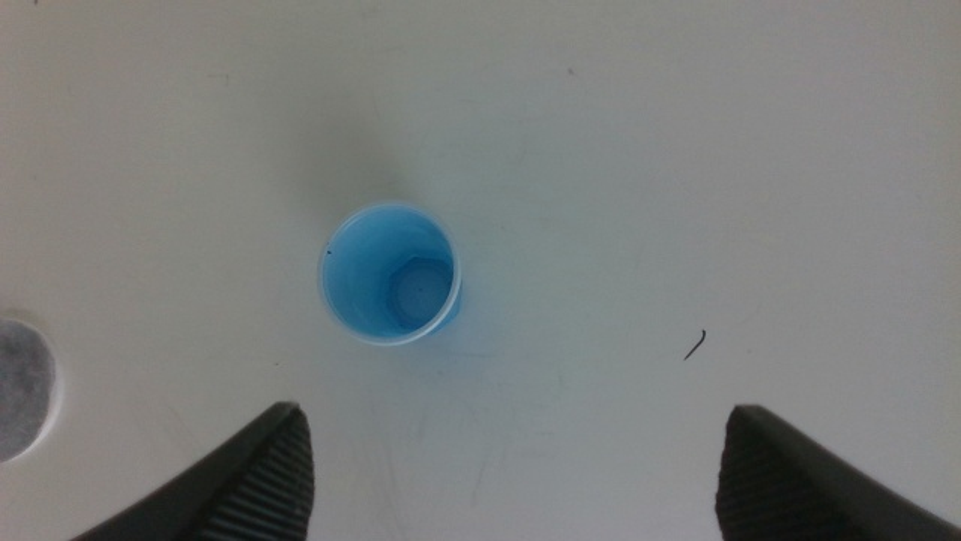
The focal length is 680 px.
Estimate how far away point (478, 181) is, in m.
0.42
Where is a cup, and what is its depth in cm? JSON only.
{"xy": [392, 274], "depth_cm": 40.8}
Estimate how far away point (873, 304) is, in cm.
37.7
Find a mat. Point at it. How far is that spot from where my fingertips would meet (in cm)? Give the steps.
Where the fingertips would meet: at (518, 450), depth ~ 11.9 cm
Mat: at (23, 385), depth ~ 42.6 cm
Forward = object depth - fingertip depth = 42.6 - 11.9 = 30.7 cm
Right of the fingertips ~ -29.2 cm
Down from the fingertips ~ 4.1 cm
Straight-line distance = sqrt(forward**2 + right**2 + down**2) = sqrt(30.7**2 + (-29.2)**2 + 4.1**2) = 42.6 cm
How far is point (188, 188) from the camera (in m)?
0.44
